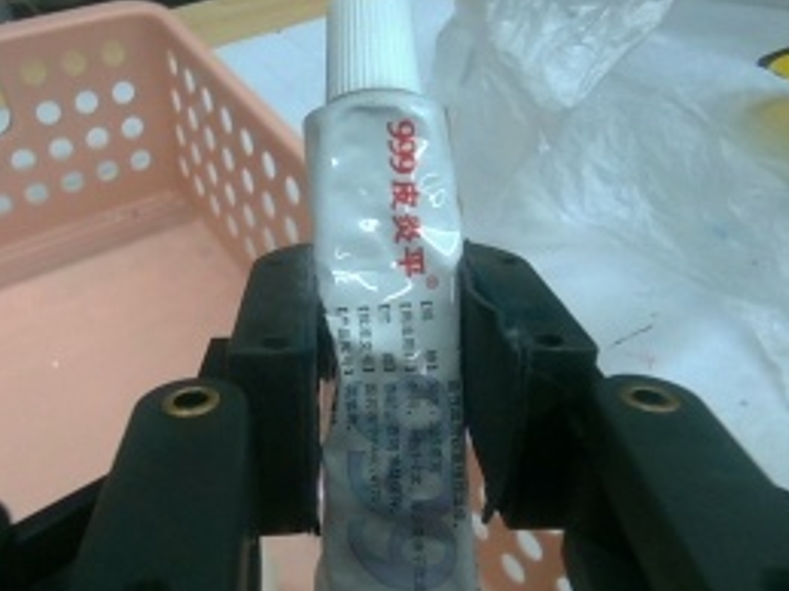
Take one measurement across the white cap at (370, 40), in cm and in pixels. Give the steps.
True span ≈ 1.2 cm
Opposite edges: (329, 43), (411, 38)
Span in the image = √((411 - 329)² + (43 - 38)²) = 82 px
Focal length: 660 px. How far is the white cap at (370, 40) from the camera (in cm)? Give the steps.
Depth = focal length · true span / span in the image = 660 · 1.2 / 82 = 9.7 cm
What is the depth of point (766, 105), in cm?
37.6
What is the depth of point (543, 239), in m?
0.30
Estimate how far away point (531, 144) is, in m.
0.34
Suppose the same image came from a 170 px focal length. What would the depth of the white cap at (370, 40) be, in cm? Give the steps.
Depth = focal length · true span / span in the image = 170 · 1.2 / 82 = 2.5 cm
